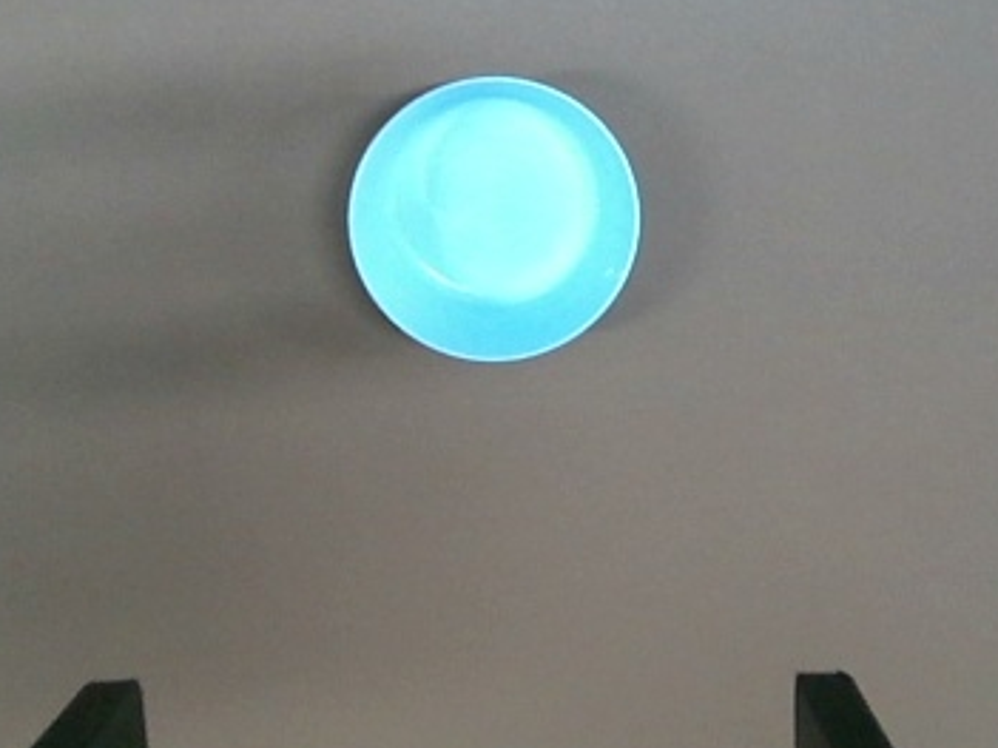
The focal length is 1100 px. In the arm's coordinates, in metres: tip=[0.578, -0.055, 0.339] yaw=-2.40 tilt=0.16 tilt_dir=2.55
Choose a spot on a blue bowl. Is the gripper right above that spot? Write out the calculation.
Blue bowl: pixel (496, 197)
Where the gripper would land: (482, 223)
Error right in the picture ≈ 0.006 m
Error up in the picture ≈ 0.011 m
Picture right, in the arm's axes = (cos(yaw), sin(yaw)) = (cos(-2.40), sin(-2.40)) = (-0.737, -0.675)
Picture up, in the arm's axes = (-sin(yaw), cos(yaw)) = (0.675, -0.737)
Move = error right · picture right + error up · picture up = 0.006 · (-0.737, -0.675) + 0.011 · (0.675, -0.737) = (0.003, -0.012) m
Target = tip + move = (0.578, -0.055) + (0.003, -0.012) = (0.581, -0.067) m
Distance to move = √(0.003² + (-0.012)²) = 0.012 m
Lined up (within 0.02 m)? 0.012 < 0.02, so yes
